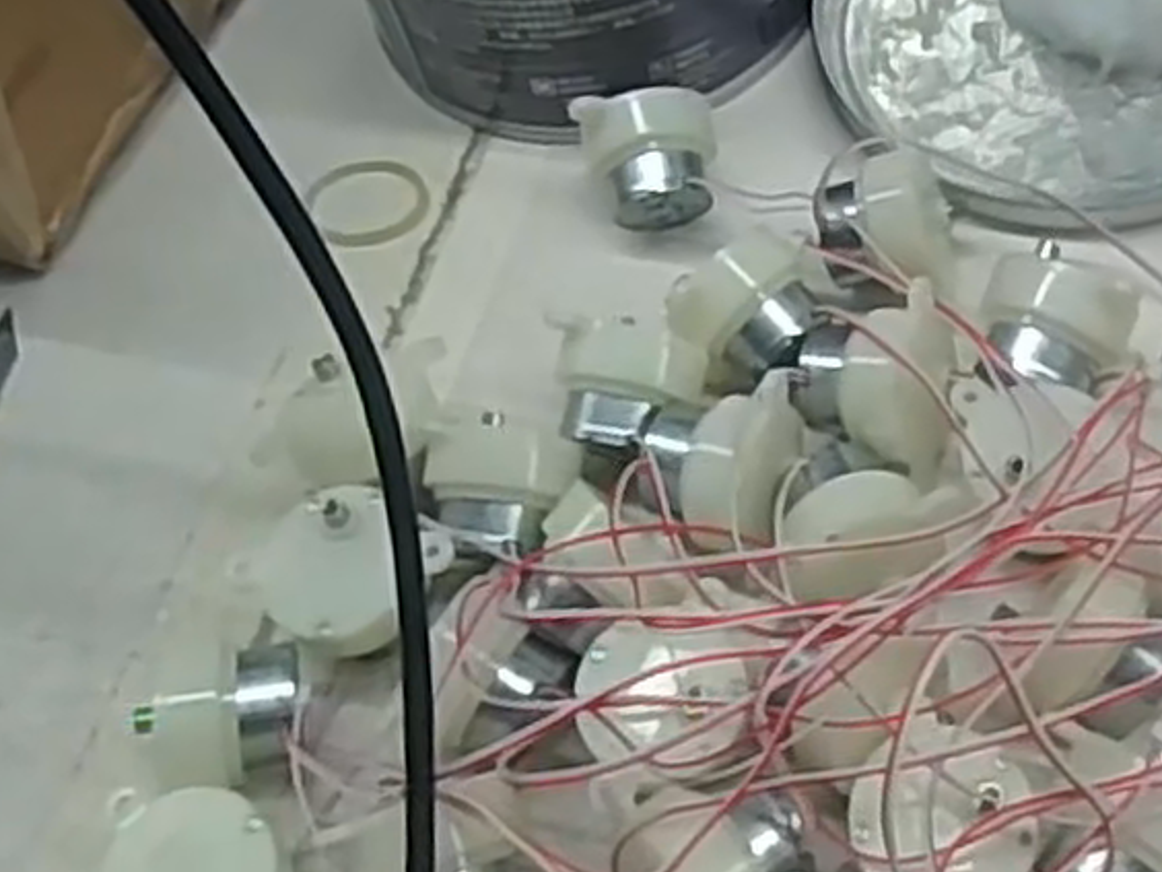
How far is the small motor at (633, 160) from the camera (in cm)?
35.4
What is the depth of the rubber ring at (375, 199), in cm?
37.2
